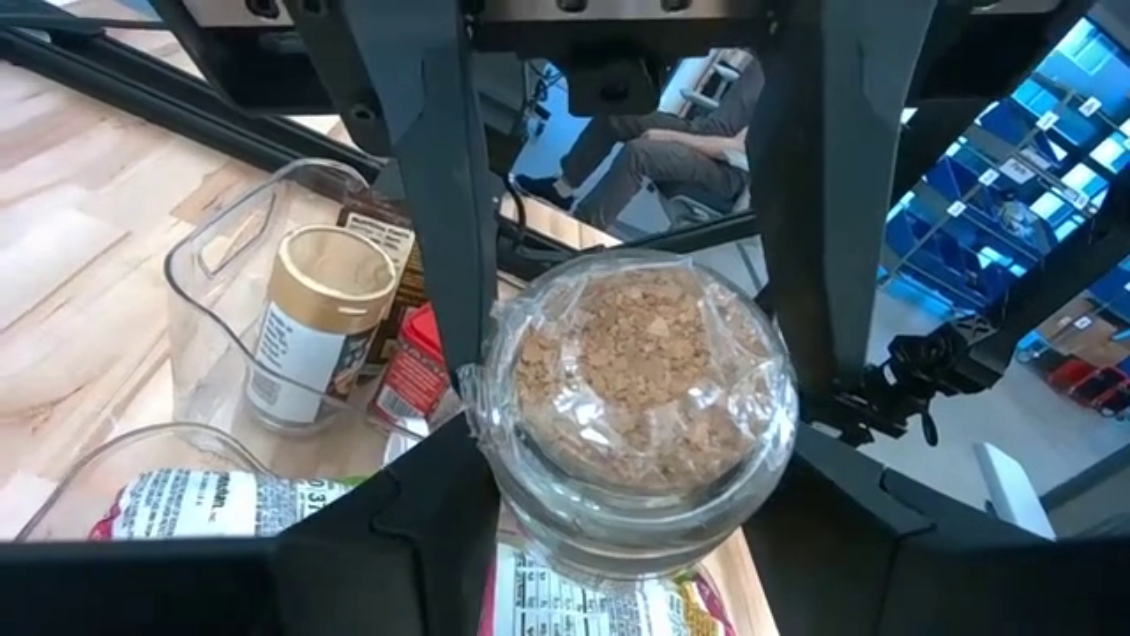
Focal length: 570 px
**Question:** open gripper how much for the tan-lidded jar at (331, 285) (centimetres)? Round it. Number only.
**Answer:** 5

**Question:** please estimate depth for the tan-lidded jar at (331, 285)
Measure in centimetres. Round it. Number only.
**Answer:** 29

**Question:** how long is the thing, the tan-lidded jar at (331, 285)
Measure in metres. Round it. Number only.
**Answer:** 0.12

